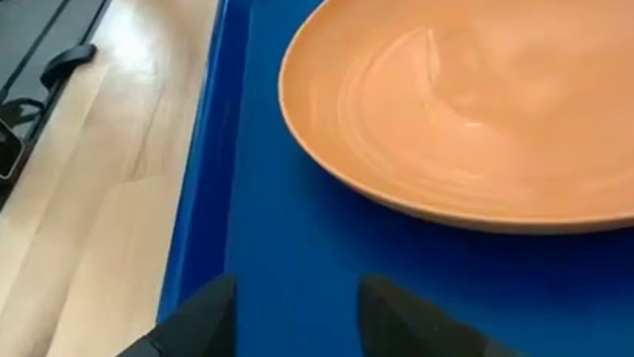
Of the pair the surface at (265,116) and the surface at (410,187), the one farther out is the surface at (265,116).
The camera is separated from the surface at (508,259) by 22.0 centimeters.
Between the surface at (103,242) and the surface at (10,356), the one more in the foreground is the surface at (10,356).
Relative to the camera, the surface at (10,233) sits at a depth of 31.0 centimeters.
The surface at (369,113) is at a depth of 27.8 centimeters.
